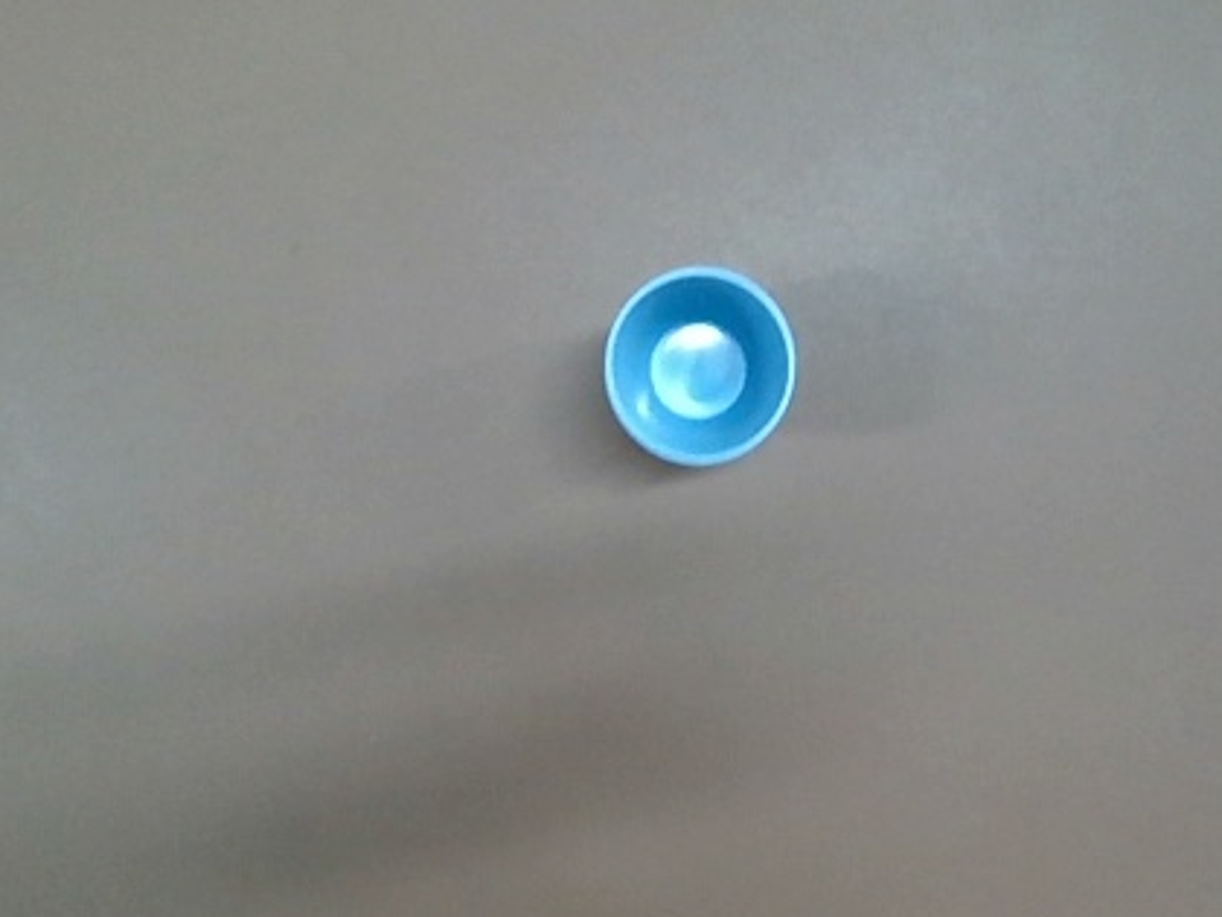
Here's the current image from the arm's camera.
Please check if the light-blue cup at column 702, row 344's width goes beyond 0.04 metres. Yep.
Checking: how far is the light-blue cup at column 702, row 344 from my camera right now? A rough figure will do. 0.55 metres.
